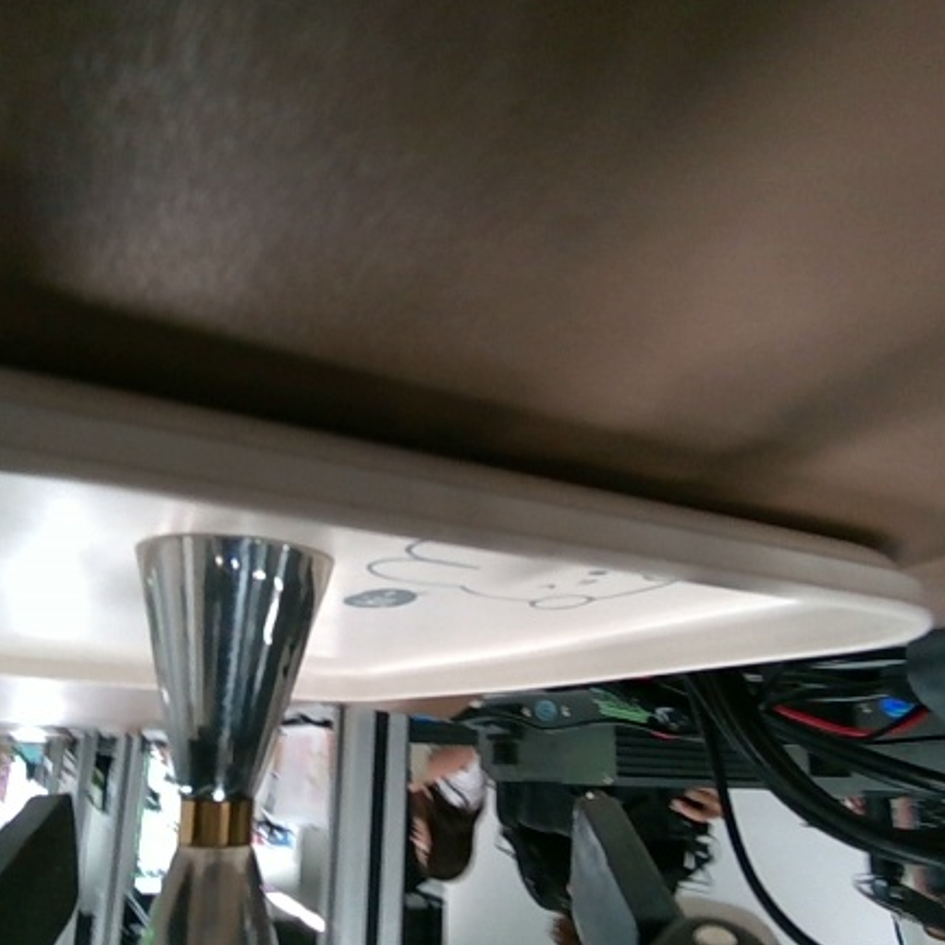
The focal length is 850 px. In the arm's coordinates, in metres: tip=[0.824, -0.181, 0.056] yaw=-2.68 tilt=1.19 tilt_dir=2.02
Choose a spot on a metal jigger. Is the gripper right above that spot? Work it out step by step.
Metal jigger: at (231, 599)
Going straight down, the gripper lands at: (331, 600)
Gap right in the image ≈ -0.017 m
Gap up in the image ≈ 0.017 m
Image right, in the arm's axes = (cos(yaw), sin(yaw)) = (cos(-2.68), sin(-2.68)) = (-0.895, -0.445)
Image up, in the arm's axes = (-sin(yaw), cos(yaw)) = (0.445, -0.895)
Move = gap right × image right + gap up × image up = -0.017 × (-0.895, -0.445) + 0.017 × (0.445, -0.895) = (0.023, -0.008) m
New position = tip + move = (0.824, -0.181) + (0.023, -0.008) = (0.847, -0.189) m
Length of the move = √(0.023² + (-0.008)²) = 0.024 m
Lined up (within 0.02 m)? 0.024 ≥ 0.02, so no
